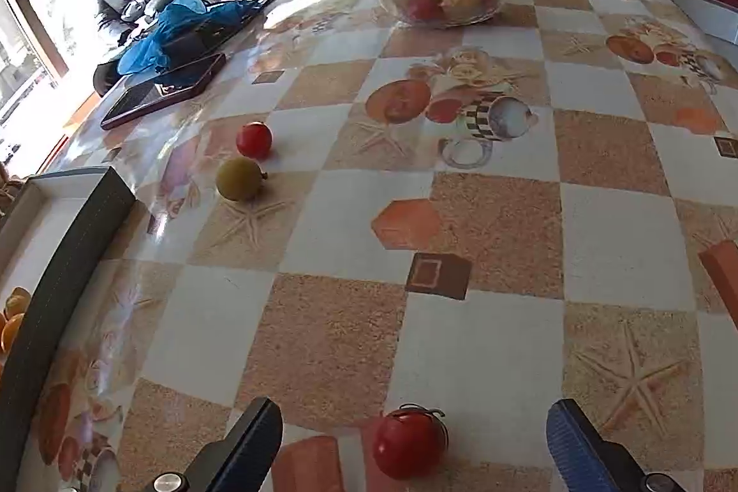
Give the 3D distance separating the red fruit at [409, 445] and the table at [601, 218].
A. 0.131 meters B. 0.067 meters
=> A
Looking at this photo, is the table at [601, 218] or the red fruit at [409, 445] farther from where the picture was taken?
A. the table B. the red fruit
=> A
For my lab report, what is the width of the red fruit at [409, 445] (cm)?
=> 2.3 centimeters
